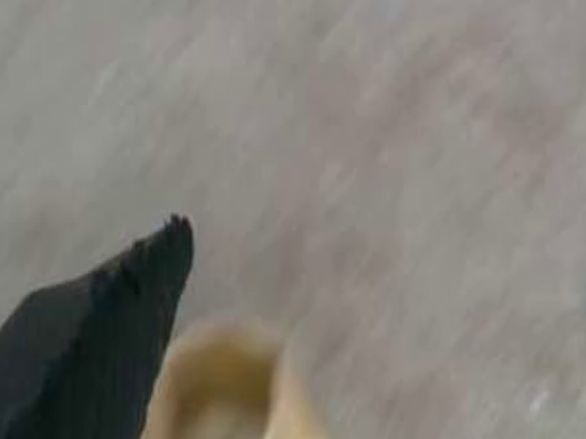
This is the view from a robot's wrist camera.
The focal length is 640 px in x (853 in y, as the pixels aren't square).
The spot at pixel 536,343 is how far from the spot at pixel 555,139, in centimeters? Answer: 13.7 centimeters.
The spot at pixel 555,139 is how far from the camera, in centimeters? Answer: 51.1 centimeters.
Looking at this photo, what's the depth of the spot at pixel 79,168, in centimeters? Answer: 40.3 centimeters.
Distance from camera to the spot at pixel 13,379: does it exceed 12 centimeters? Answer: No.
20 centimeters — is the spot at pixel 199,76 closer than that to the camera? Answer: No.
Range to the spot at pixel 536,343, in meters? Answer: 0.456 meters.
